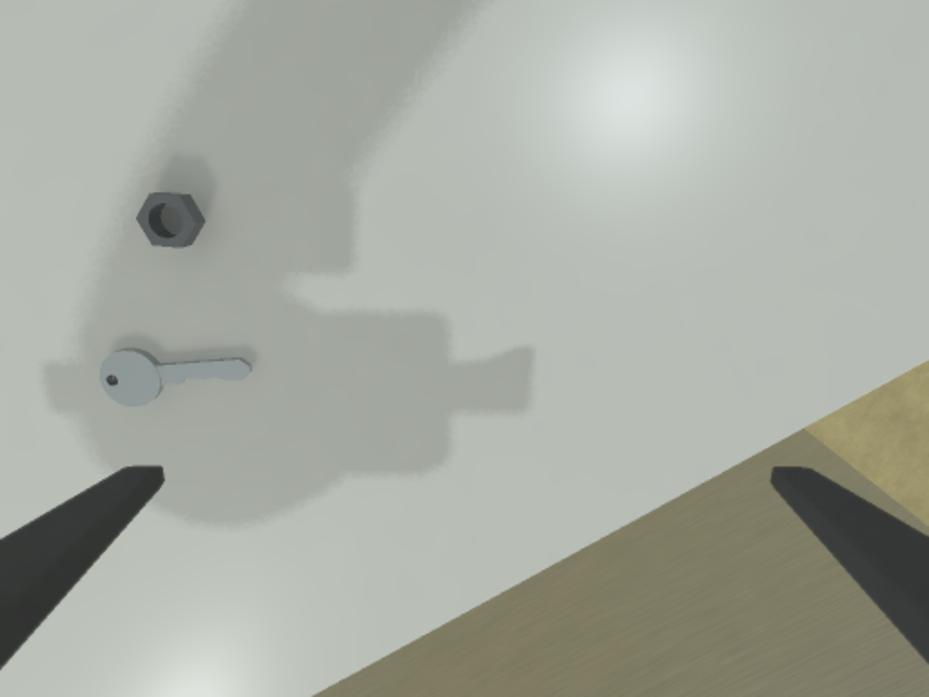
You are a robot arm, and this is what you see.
Find which of pixel (550, 175) and the key at (155, 374) is closer to the robot's fingertips.
Answer:
pixel (550, 175)
What move in the plane perpendicular to the gripper's axis makes the tool tip face the nut at (156, 227) head-on?
Answer:
left 3.9 inches and up 1.1 inches
How much should the hand move up or down, in its own frame, to line up with pixel (450, 476)?
Answer:
down 2.5 inches
how far do the fingers have to go forward to get to the nut at (156, 227)
Answer:
4.4 inches
If the hand keeps moving straight where it points, how far until the fingertips are level with pixel (450, 476)?
Answer:
4.6 inches
Determine whether pixel (670, 343) is within 10 inches of the end-effector fingertips.
Answer:
yes
L/R offset to pixel (450, 476) from the tips?
Answer:
left 0.2 inches
